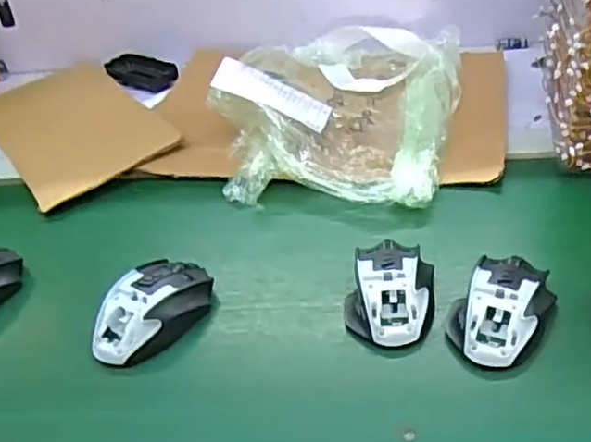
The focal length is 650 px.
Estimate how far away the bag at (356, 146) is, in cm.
78.1
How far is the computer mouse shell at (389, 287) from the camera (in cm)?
55.8
